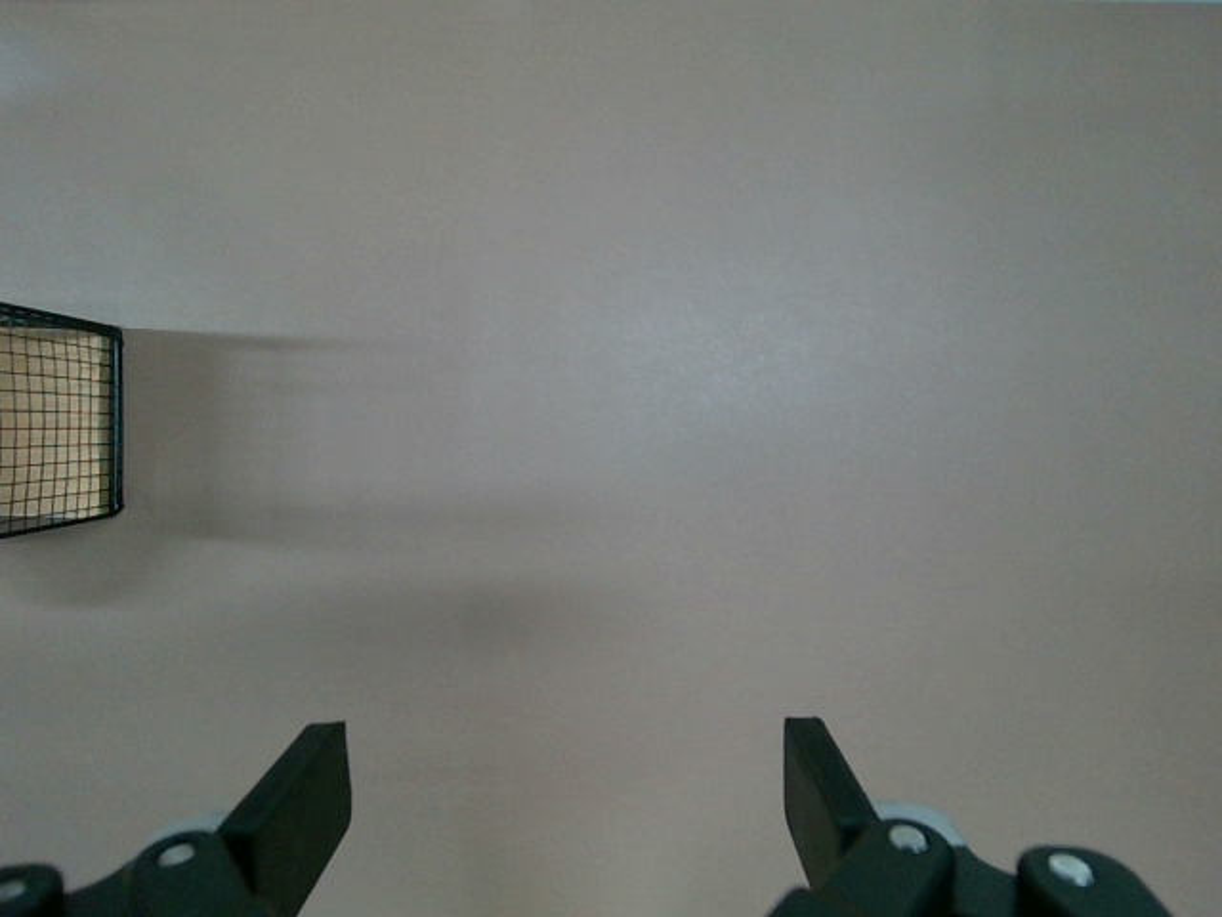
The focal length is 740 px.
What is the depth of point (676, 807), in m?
0.645
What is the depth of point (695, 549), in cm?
63.1
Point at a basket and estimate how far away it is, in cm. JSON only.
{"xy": [56, 425], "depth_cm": 55.8}
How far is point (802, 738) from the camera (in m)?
0.138
